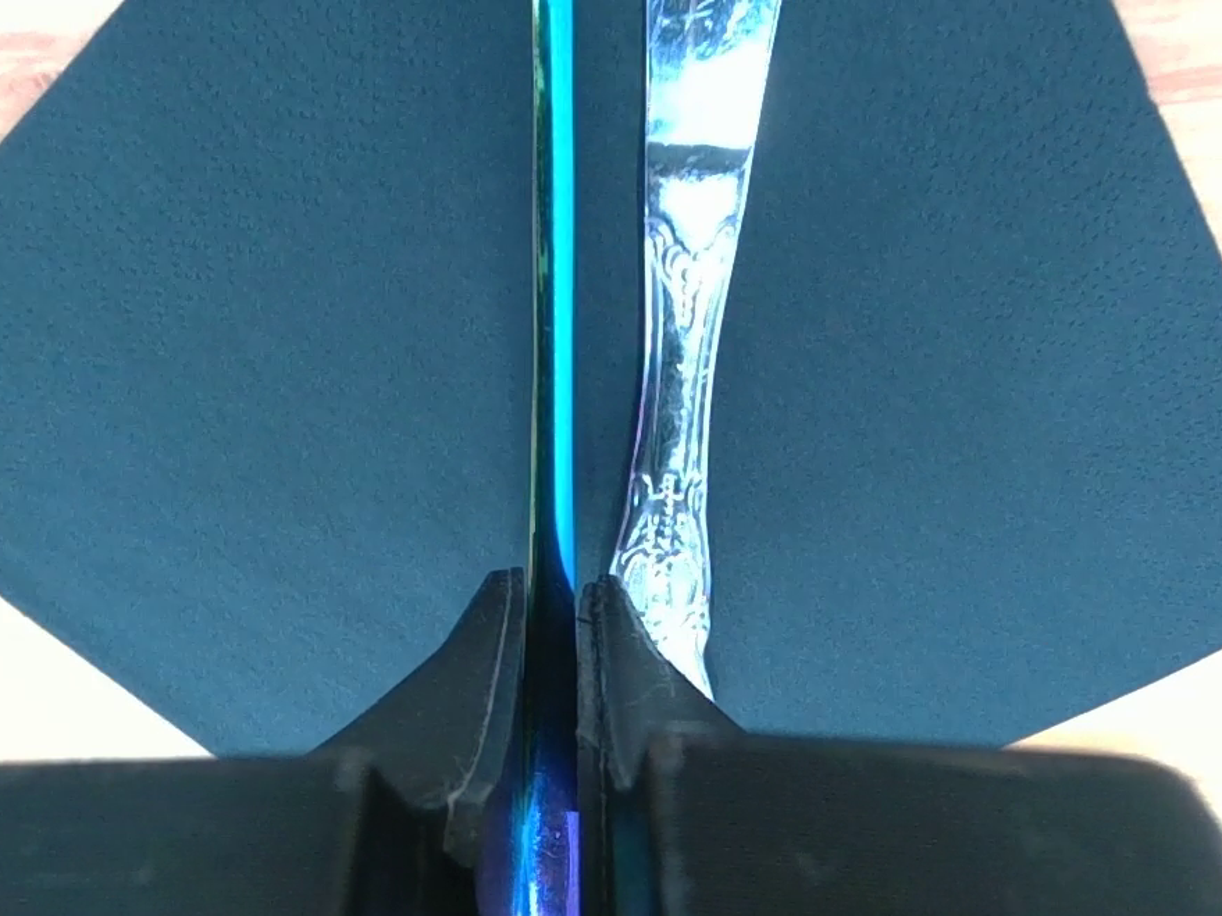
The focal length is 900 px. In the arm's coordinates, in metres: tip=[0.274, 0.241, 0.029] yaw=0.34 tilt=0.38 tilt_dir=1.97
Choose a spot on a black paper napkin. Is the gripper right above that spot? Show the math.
Black paper napkin: at (166, 391)
Spot straight below the gripper: (546, 557)
Error right in the picture ≈ -0.063 m
Error up in the picture ≈ 0.033 m
Picture right, in the arm's axes = (cos(yaw), sin(yaw)) = (cos(0.34), sin(0.34)) = (0.943, 0.333)
Picture up, in the arm's axes = (-sin(yaw), cos(yaw)) = (-0.333, 0.943)
Move = error right * picture right + error up * picture up = -0.063 * (0.943, 0.333) + 0.033 * (-0.333, 0.943) = (-0.070, 0.010) m
Goal = tip + move = (0.274, 0.241) + (-0.070, 0.010) = (0.204, 0.251) m
Length of the move = sqrt((-0.070)^2 + 0.010^2) = 0.071 m
Lined up (within 0.02 m)? 0.071 >= 0.02, so no
